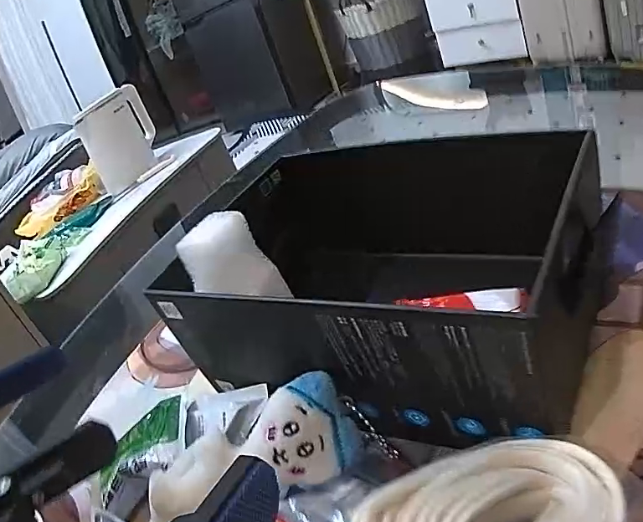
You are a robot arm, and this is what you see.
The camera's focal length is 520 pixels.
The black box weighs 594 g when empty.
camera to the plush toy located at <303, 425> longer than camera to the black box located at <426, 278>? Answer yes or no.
no
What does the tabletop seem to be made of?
It seems to be made of clear glass.
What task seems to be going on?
Small items on a cluttered glass table seem to be getting packed into or taken out of an open container.
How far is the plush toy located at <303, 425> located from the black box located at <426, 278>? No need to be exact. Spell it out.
twelve centimetres
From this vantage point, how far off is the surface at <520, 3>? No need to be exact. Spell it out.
one hundred sixty centimetres
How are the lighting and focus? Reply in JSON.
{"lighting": "bright indoor light", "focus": "slightly soft"}
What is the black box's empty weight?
594 g
